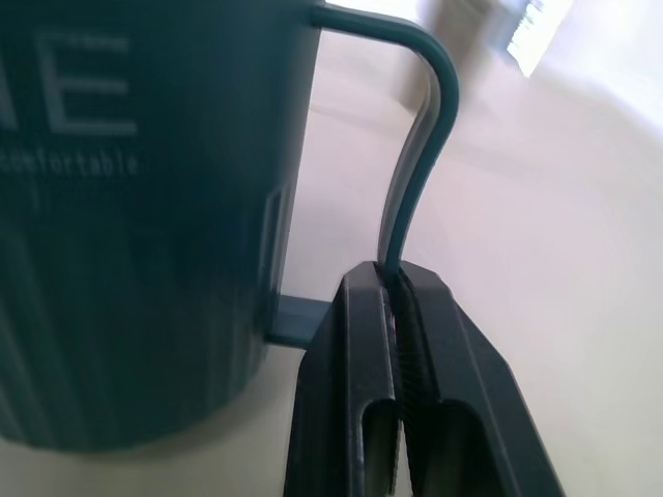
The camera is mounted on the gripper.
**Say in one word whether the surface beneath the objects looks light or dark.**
Light

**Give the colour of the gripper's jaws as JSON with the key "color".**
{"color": "black"}

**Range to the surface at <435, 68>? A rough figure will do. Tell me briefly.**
In camera coordinates, the surface at <435, 68> has a depth of 3 in.

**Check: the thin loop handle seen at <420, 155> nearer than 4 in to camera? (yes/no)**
Yes

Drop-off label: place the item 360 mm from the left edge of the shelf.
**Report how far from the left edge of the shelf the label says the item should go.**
360 mm

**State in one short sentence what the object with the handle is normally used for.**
It is normally used for holding drinks.

